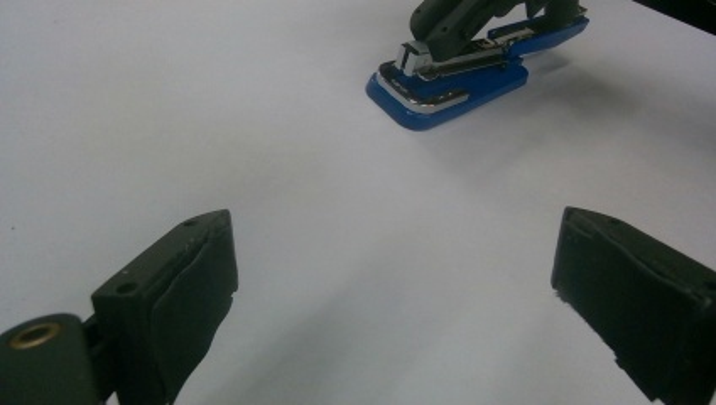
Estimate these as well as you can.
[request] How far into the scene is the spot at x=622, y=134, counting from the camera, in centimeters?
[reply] 27.4 centimeters
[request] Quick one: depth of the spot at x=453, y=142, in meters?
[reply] 0.236 meters
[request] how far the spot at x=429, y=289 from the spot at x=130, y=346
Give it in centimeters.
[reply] 12.8 centimeters
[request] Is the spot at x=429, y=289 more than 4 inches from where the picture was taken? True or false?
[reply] true
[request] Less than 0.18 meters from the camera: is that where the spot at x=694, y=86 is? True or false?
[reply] false
